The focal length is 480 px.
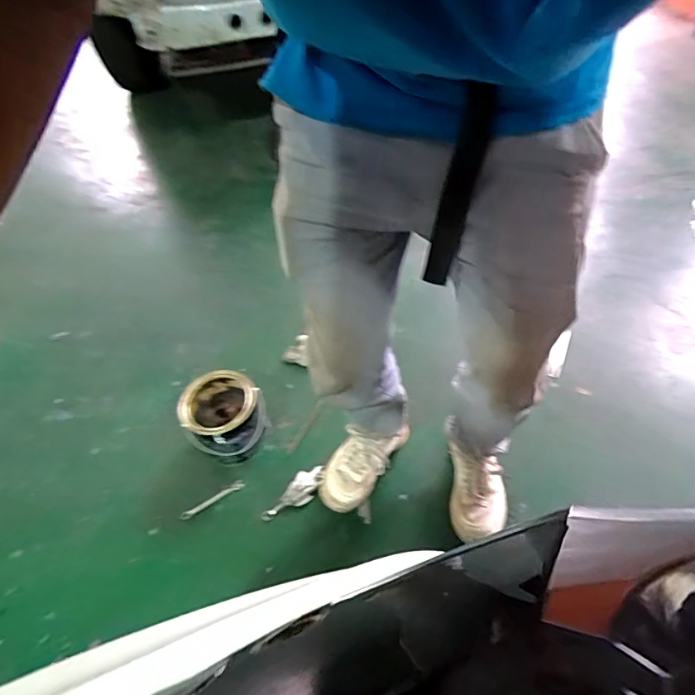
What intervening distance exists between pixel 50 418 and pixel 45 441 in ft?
0.238

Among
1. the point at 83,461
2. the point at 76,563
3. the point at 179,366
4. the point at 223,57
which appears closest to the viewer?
the point at 76,563

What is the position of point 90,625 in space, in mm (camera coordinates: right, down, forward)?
(-474, 514, 883)

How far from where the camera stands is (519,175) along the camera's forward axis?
1.644ft

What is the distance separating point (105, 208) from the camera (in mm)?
1637

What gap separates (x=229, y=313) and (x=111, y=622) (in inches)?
34.55

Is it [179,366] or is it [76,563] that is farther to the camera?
[179,366]

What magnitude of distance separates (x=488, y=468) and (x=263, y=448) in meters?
0.499

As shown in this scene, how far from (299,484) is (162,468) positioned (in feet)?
1.305

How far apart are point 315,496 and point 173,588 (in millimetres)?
328

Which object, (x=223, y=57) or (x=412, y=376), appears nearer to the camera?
(x=412, y=376)

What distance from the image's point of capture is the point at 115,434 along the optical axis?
1199 mm

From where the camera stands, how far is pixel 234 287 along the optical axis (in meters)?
1.524

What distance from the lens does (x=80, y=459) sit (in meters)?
1.122

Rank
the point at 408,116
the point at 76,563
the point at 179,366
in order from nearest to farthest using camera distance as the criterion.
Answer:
the point at 408,116 → the point at 76,563 → the point at 179,366

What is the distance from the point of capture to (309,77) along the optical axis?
47.1 centimetres

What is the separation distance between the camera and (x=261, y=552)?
3.255 feet

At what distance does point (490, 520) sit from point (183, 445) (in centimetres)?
79.0

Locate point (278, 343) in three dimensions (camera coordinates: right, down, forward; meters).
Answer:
(-0.237, -0.013, 1.640)

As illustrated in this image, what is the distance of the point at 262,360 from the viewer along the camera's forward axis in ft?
5.224

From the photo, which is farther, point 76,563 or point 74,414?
point 74,414

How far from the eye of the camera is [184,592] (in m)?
0.942

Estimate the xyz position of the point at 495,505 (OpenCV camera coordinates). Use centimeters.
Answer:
(29.6, 31.6, 95.7)
